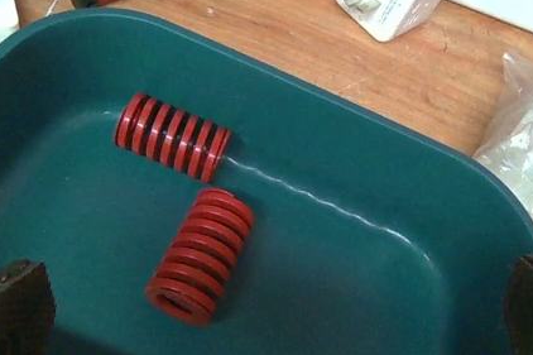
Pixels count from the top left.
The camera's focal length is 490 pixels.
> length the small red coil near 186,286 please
At its longest, the small red coil near 186,286 measures roughly 5.6 centimeters.
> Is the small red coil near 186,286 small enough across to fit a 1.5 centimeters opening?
Nope
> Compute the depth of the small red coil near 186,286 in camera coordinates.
Seen from the camera, the small red coil near 186,286 lies at a depth of 19.4 centimeters.
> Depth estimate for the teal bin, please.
Along the camera's viewing axis, the teal bin is 23.4 centimeters out.
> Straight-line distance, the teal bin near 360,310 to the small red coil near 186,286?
Straight-line distance, the teal bin near 360,310 to the small red coil near 186,286: 9.0 centimeters.
